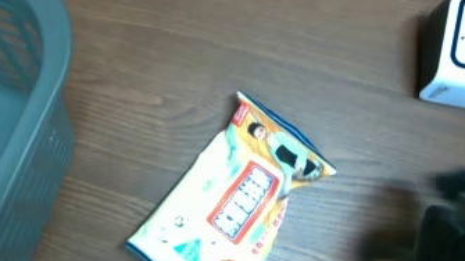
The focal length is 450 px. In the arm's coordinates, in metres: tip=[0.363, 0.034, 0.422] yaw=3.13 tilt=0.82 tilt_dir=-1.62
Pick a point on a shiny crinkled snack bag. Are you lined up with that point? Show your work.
Shiny crinkled snack bag: at (204, 238)
Where the gripper would land if it went straight down: (154, 239)
Gap right in the image: about 0.052 m
Gap up in the image: about 0.002 m
Image right, in the arm's axes = (cos(yaw), sin(yaw)) = (cos(3.13), sin(3.13)) = (-1.000, 0.012)
Image up, in the arm's axes = (-sin(yaw), cos(yaw)) = (-0.012, -1.000)
Move = gap right * image right + gap up * image up = 0.052 * (-1.000, 0.012) + 0.002 * (-0.012, -1.000) = (-0.052, -0.001) m
Goal = tip + move = (0.363, 0.034) + (-0.052, -0.001) = (0.311, 0.033) m
Distance to move = sqrt((-0.052)^2 + (-0.001)^2) = 0.052 m
Lined up (within 0.02 m)? 0.052 >= 0.02, so no
